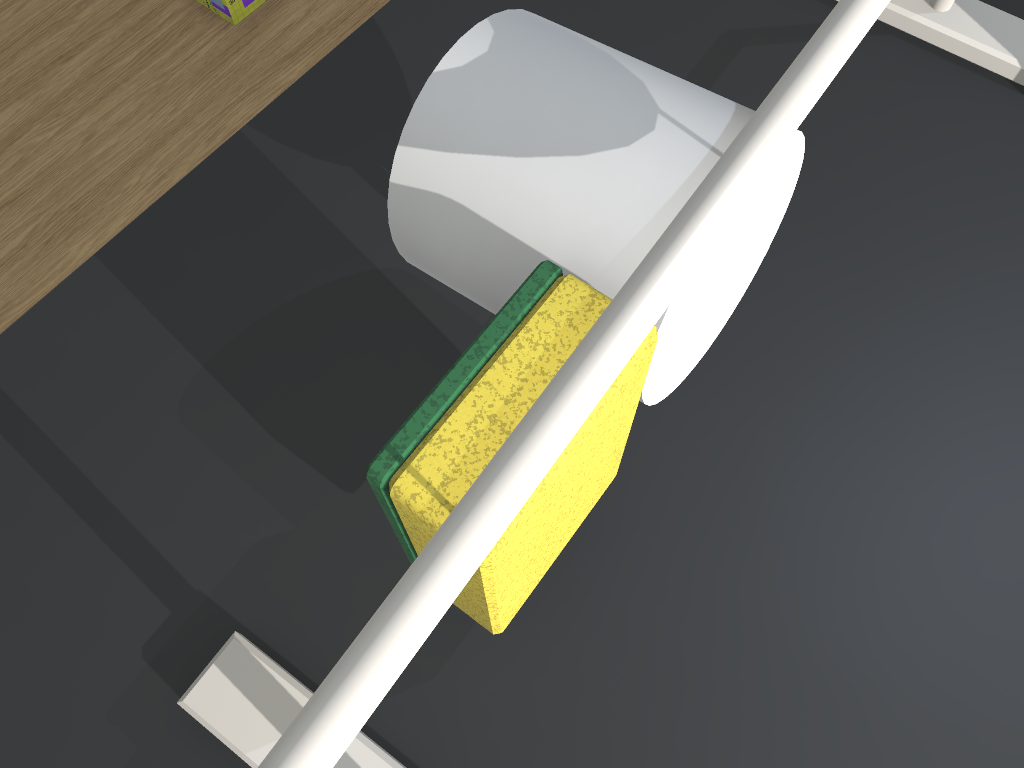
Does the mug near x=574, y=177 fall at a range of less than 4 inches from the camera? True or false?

False.

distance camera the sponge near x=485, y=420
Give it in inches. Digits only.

7.9

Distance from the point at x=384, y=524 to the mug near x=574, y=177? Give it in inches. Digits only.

6.7

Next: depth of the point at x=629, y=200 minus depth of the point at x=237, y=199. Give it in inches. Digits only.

-7.3

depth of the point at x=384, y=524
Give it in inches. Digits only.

13.3

